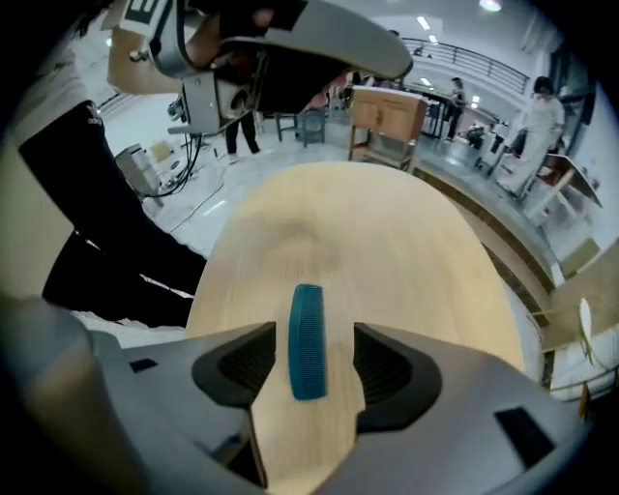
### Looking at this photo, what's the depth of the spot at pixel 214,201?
1232 millimetres

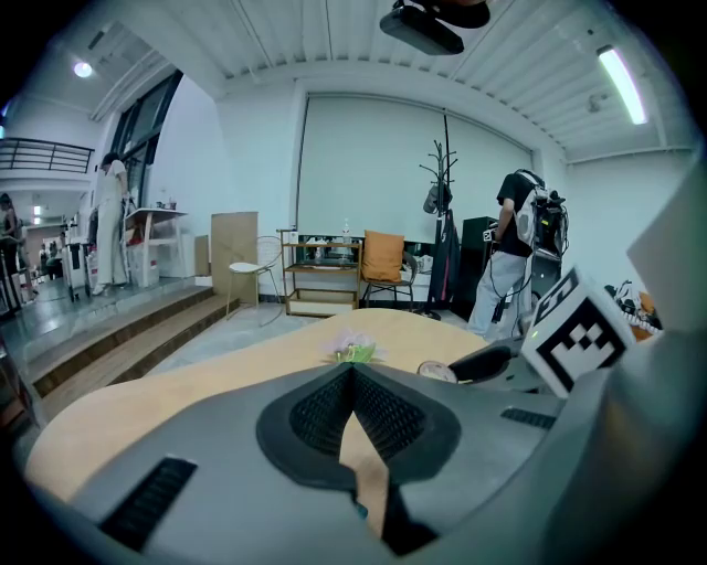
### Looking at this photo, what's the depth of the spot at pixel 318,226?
1795 millimetres

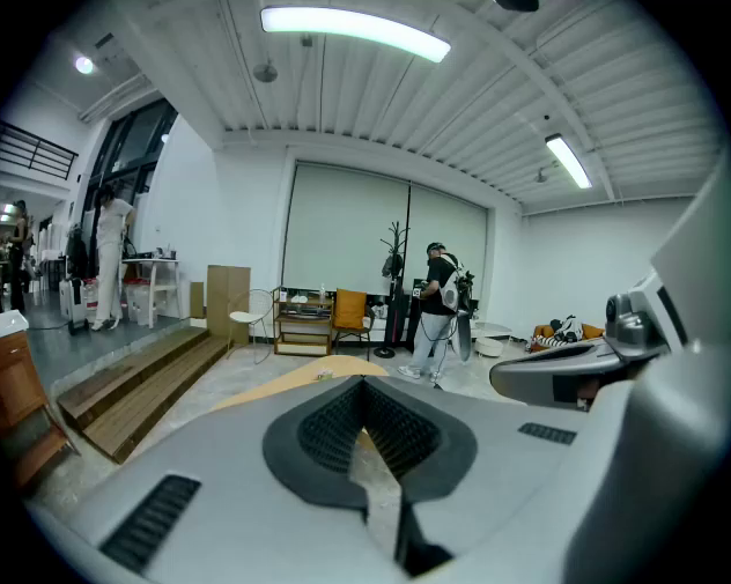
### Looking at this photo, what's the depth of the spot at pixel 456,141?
1750 millimetres

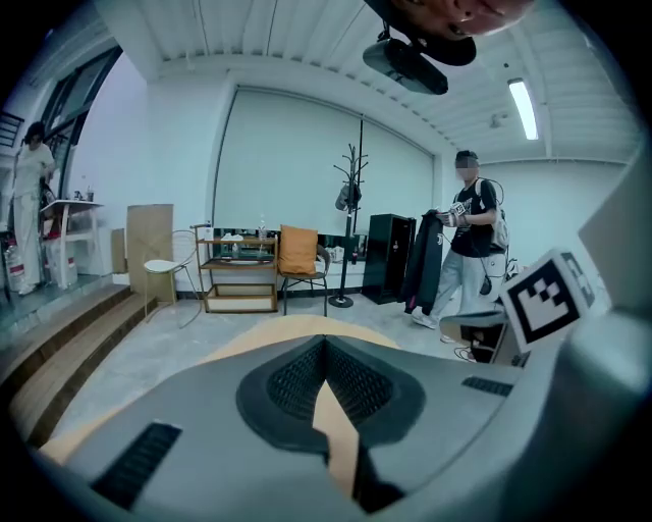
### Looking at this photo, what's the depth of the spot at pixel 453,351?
915 millimetres

